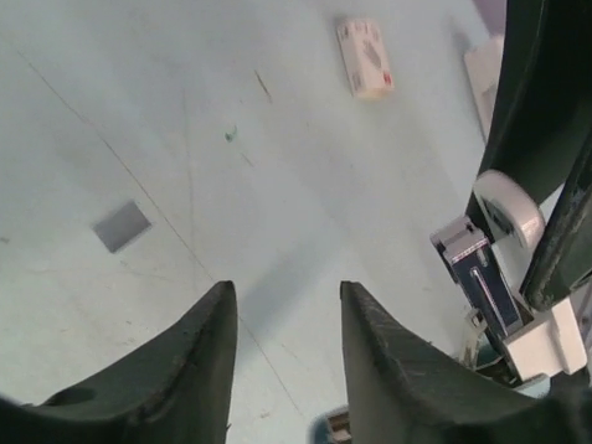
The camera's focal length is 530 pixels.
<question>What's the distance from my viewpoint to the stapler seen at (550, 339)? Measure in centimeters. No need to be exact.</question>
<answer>About 20 cm.</answer>
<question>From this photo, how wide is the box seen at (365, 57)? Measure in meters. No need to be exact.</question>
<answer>About 0.03 m.</answer>
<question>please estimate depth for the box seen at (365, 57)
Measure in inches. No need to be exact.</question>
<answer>About 15 in.</answer>
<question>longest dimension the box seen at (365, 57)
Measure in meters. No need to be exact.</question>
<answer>About 0.06 m.</answer>
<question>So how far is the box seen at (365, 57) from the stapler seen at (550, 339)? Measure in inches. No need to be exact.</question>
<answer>About 10 in.</answer>
